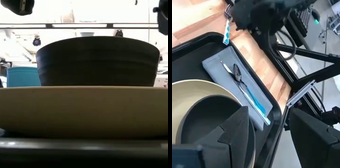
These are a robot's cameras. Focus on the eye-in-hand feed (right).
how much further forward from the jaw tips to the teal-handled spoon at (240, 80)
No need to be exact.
0.33 m
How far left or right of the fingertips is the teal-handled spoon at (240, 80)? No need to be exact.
0.06 m to the left
